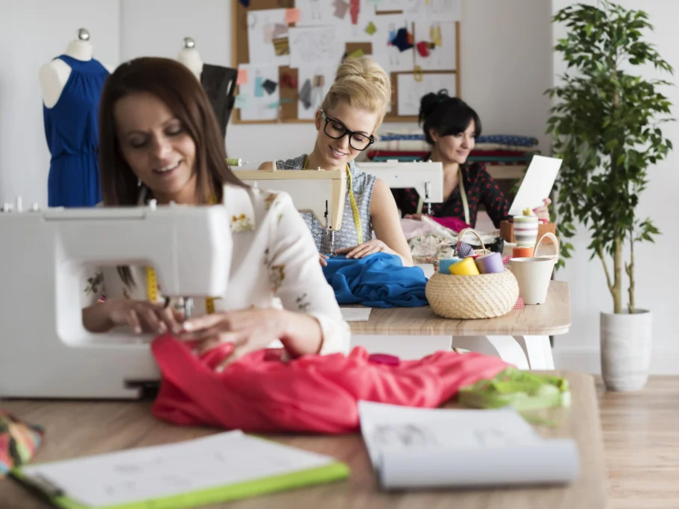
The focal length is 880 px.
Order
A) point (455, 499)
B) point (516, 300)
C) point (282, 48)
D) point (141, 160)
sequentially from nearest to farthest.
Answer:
1. point (455, 499)
2. point (141, 160)
3. point (516, 300)
4. point (282, 48)

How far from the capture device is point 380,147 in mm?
4642

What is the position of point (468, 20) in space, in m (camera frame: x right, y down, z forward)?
(0.73, -1.33, 5.02)

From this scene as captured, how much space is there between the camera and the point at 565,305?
7.34ft

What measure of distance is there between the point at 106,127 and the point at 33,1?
123 inches

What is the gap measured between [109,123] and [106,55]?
12.8 ft

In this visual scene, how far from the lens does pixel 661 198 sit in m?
4.43

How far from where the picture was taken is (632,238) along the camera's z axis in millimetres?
4418

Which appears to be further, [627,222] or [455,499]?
[627,222]

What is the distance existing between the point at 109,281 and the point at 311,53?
3.78m

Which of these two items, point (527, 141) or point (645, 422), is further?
point (527, 141)

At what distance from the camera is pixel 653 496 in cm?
286

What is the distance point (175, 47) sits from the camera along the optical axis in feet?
17.6

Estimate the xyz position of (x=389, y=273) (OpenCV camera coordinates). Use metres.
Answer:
(0.13, 0.05, 2.27)

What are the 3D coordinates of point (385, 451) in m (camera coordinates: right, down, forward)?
(0.05, 0.21, 0.93)

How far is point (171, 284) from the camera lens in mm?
1240

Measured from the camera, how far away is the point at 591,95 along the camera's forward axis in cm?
415

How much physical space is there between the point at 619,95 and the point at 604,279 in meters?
0.98

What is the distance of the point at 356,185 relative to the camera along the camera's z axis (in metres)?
2.89

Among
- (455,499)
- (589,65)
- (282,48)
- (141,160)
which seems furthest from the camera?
(282,48)

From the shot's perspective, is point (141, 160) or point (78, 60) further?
point (78, 60)

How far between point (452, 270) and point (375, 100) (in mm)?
887

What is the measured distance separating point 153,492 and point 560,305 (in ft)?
5.19
